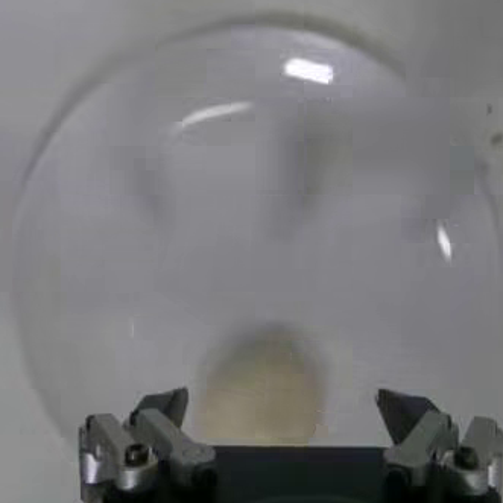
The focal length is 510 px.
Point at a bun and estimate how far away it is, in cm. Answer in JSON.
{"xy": [259, 385], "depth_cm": 34.3}
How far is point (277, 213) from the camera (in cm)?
33.7
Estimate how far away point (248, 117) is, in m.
0.33
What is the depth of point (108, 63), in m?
0.32
